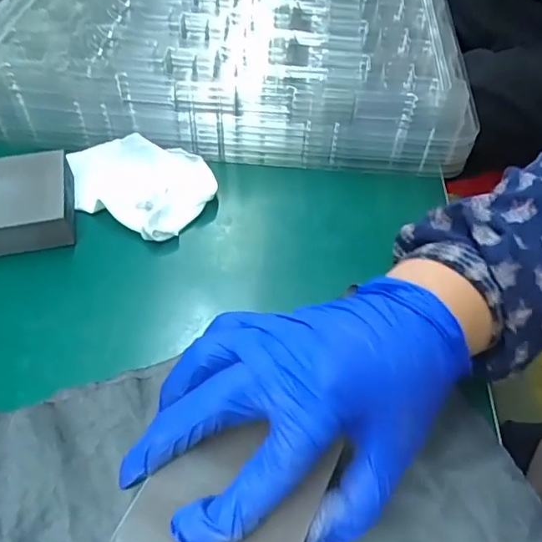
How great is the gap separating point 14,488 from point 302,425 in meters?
0.14

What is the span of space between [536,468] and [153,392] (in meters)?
0.29

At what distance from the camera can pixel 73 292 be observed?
12.30 inches

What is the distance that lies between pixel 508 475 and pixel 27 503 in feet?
0.74

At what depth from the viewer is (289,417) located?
0.647 feet

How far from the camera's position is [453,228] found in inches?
10.41

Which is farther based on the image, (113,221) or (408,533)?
(113,221)

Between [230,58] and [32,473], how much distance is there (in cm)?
32.4

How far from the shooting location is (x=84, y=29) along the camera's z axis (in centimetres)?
43.4

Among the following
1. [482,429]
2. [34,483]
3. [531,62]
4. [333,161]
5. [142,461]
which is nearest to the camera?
[142,461]

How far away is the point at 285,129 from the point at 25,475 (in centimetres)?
27.2

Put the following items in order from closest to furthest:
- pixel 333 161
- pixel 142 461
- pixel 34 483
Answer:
pixel 142 461, pixel 34 483, pixel 333 161

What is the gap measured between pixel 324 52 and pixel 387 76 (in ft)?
0.19

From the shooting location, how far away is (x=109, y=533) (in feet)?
0.75

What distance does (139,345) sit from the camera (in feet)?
0.96

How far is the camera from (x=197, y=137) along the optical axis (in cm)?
38.8

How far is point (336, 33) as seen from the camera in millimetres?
444

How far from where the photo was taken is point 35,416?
0.801 ft

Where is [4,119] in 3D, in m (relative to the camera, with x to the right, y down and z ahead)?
(-0.204, -0.116, 0.397)

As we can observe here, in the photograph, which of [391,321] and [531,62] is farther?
[531,62]

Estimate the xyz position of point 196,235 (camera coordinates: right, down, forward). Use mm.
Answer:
(-51, -24, 350)

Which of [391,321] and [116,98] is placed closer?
[391,321]

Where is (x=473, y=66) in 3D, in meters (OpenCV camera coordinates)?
(0.275, -0.277, 0.703)
